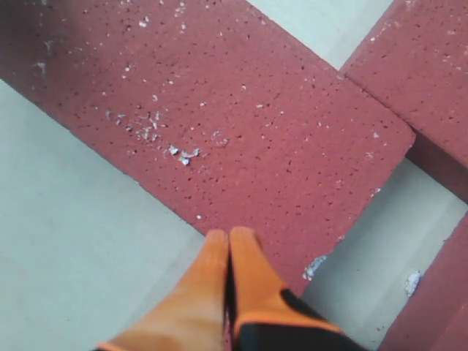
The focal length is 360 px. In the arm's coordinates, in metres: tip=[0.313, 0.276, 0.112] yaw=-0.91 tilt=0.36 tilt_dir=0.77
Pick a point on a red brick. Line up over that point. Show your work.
Red brick: pixel (300, 148)
Going straight down, the gripper lands at: (235, 218)
Offset right in the image ≈ 0.036 m
Offset up in the image ≈ 0.039 m
Image right, in the arm's axes = (cos(yaw), sin(yaw)) = (cos(-0.91), sin(-0.91)) = (0.614, -0.790)
Image up, in the arm's axes = (-sin(yaw), cos(yaw)) = (0.790, 0.614)
Move = offset right · image right + offset up · image up = 0.036 · (0.614, -0.790) + 0.039 · (0.790, 0.614) = (0.053, -0.004) m
New position = tip + move = (0.313, 0.276) + (0.053, -0.004) = (0.366, 0.272) m
Length of the move = √(0.053² + (-0.004)²) = 0.053 m
Lined up already (within 0.02 m)? 0.053 ≥ 0.02, so no
